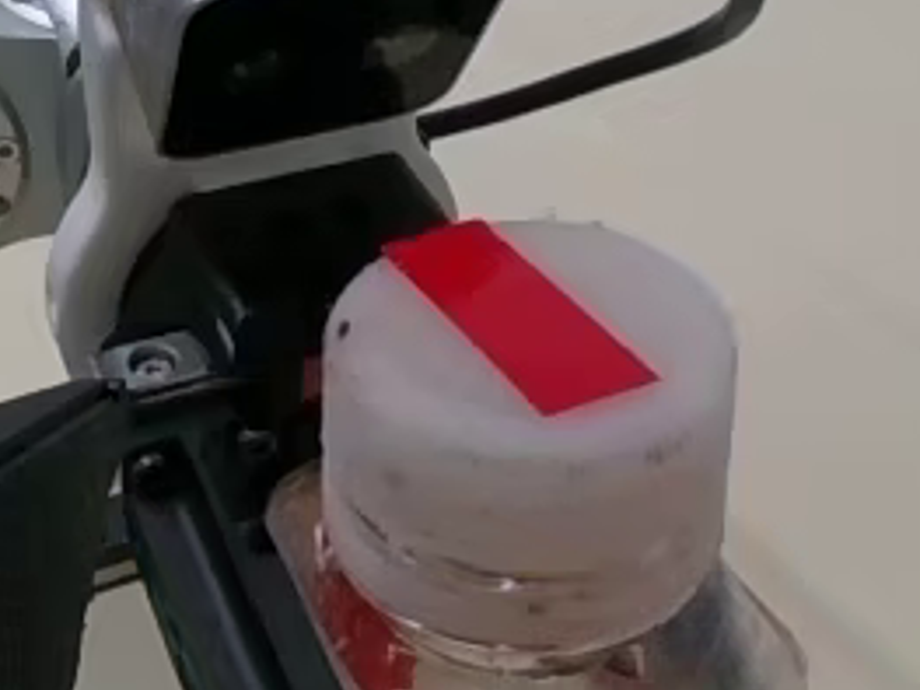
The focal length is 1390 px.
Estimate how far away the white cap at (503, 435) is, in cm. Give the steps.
Actual size ~ 3.7 cm
Edge pixels: (327, 431), (730, 442)
Size in pixels = sqrt((730 - 327)**2 + (442 - 431)**2) = 403 px
Depth = focal length * actual size / size in pixels = 1390 * 3.7 / 403 = 12.8 cm
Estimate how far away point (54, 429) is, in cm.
9.1
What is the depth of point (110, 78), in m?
0.18
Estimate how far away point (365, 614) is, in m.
0.14
